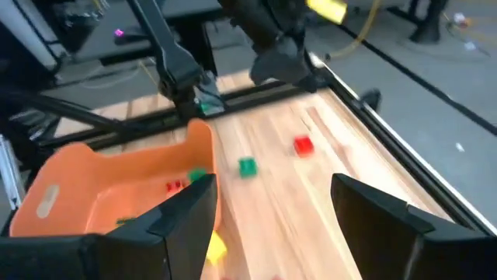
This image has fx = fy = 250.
Q: Relative to the gripper, is the green block at pixel (247, 162) on the right or the left in this photo?
A) left B) right
A: A
Q: Which of the yellow block at pixel (216, 251) and the red studded block at pixel (303, 143) is the more distant one from the gripper's fingertips?
A) the yellow block B) the red studded block
A: B
Q: Take the yellow block at pixel (216, 251) as the reference point: in the frame, is the green block at pixel (247, 162) up or down from it?
A) up B) down
A: A
